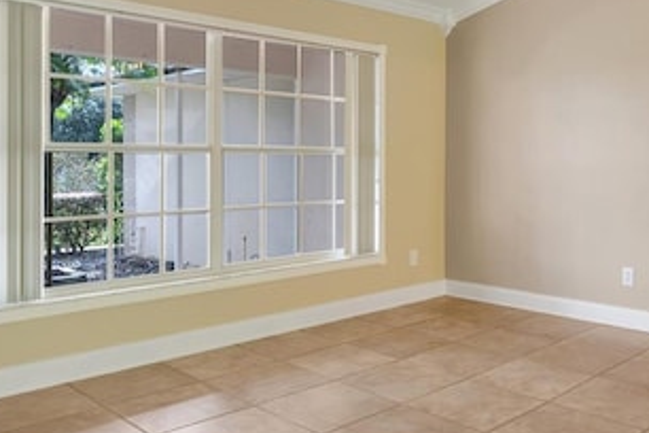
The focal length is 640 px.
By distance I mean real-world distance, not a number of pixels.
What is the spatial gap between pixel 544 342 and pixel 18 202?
10.8ft

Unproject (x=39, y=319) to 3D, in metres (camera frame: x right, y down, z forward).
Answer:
(-1.51, 0.54, 3.81)

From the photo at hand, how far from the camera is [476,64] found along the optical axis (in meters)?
5.46

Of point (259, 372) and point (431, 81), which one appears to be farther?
point (431, 81)

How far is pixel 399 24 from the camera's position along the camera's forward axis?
534 centimetres

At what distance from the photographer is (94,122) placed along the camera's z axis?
4050mm

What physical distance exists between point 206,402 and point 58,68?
210cm

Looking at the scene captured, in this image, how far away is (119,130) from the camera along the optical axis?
415 cm

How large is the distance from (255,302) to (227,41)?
5.99ft

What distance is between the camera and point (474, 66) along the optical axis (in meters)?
5.48

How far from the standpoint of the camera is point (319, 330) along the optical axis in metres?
4.83

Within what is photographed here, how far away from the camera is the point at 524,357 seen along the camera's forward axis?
395 cm

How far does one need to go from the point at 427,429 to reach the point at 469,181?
3009 mm

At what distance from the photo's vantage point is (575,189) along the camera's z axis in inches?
187

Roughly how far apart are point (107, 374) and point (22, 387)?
420 millimetres

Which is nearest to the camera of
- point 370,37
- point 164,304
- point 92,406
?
point 92,406

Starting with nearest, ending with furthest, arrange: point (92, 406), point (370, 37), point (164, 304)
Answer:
1. point (92, 406)
2. point (164, 304)
3. point (370, 37)

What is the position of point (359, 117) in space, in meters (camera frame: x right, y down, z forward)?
(0.31, -0.81, 5.21)

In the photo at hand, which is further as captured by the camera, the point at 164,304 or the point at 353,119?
the point at 353,119

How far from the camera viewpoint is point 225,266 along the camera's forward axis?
459cm

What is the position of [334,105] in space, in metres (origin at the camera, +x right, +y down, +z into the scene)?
(0.10, -0.92, 5.21)

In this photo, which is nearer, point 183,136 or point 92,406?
point 92,406

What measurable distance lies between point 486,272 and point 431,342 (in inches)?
53.6
